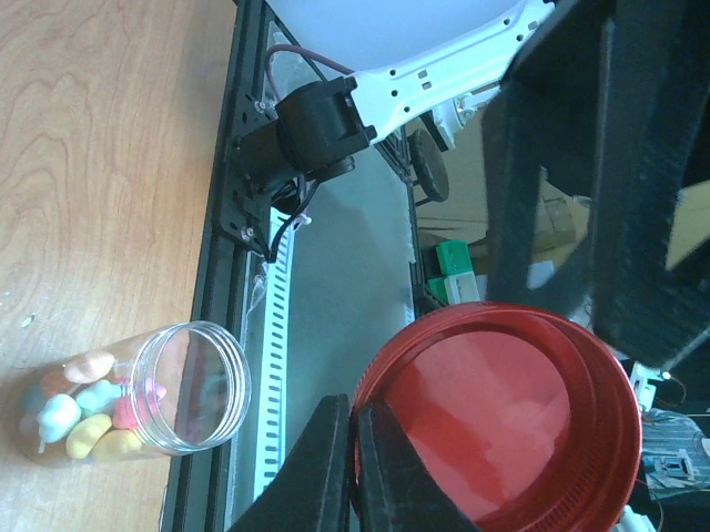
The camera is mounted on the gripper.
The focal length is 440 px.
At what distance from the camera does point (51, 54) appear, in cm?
about 31.7 cm
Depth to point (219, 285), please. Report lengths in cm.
about 40.4 cm
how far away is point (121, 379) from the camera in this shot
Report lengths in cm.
about 20.3 cm
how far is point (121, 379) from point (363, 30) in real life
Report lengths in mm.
about 644 mm
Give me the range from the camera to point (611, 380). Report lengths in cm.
about 9.6 cm
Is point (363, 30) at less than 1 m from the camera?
yes
